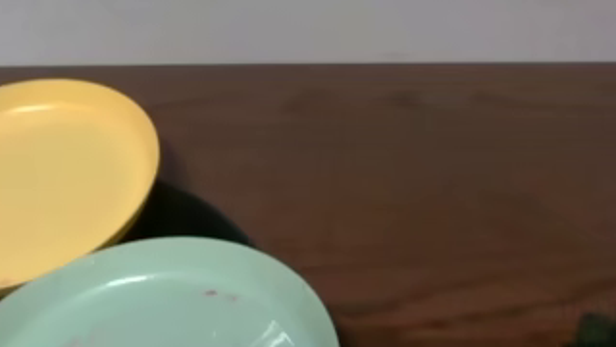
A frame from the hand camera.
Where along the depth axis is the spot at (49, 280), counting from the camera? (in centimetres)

31.0 centimetres

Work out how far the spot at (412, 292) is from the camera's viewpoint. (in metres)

0.357 metres

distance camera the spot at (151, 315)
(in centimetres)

31.0 centimetres

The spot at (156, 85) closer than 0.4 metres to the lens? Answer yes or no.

no

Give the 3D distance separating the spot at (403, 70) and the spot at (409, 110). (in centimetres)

8.3 centimetres

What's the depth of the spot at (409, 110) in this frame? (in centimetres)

53.7 centimetres

